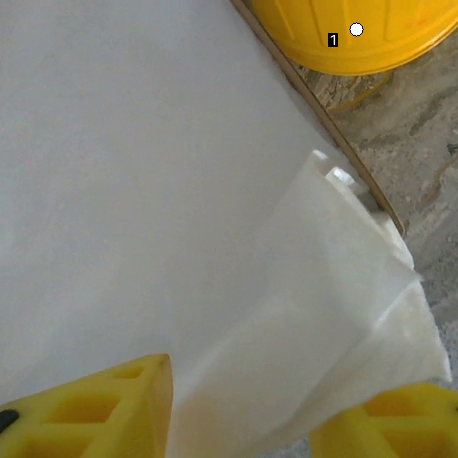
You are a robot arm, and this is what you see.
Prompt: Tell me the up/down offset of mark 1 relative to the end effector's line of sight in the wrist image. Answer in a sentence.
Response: You need 3.1 inches up.

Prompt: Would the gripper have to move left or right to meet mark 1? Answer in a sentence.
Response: For mark 1, it's right.

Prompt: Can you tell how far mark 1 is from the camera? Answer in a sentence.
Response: That's 4.3 inches.

